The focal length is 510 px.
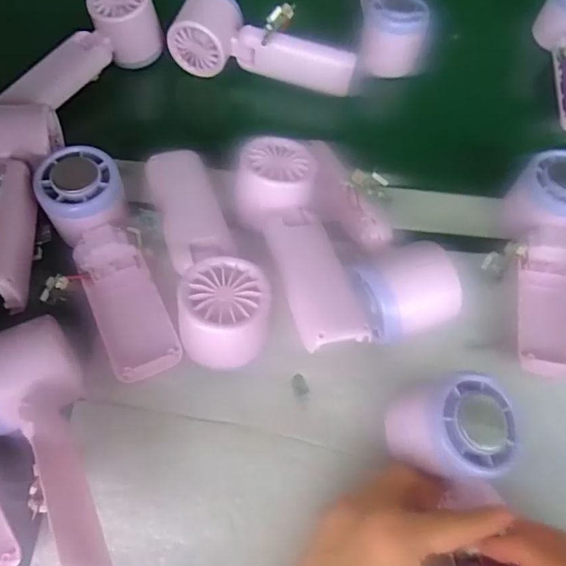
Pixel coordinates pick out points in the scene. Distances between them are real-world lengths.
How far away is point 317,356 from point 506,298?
14.0 centimetres

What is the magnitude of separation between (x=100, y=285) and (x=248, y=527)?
0.180m

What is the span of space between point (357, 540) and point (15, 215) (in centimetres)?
27.9

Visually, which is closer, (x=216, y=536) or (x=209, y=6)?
(x=216, y=536)

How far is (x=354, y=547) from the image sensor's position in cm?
22.7

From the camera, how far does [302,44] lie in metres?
0.445

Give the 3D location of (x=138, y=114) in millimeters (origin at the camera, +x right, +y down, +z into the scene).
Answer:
(-146, -169, 512)

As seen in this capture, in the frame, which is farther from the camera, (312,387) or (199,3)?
(199,3)

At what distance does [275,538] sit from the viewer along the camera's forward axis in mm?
280

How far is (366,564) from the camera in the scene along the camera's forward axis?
219 millimetres

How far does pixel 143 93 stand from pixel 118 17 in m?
0.075

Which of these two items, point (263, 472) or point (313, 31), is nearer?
point (263, 472)

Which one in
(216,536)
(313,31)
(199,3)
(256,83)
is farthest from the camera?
(313,31)

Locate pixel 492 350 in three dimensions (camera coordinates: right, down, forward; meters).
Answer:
(0.144, 0.046, 0.349)

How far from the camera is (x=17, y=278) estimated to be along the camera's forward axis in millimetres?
313

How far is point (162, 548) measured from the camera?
0.900ft

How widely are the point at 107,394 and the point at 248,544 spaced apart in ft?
0.401

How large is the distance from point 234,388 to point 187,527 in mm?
85

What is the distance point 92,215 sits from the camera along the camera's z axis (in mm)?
343

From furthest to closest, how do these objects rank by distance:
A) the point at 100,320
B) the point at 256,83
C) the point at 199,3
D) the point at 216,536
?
the point at 256,83
the point at 199,3
the point at 100,320
the point at 216,536

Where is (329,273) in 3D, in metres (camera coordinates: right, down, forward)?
(0.029, -0.006, 0.316)

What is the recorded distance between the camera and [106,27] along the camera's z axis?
441 mm

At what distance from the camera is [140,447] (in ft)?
0.973
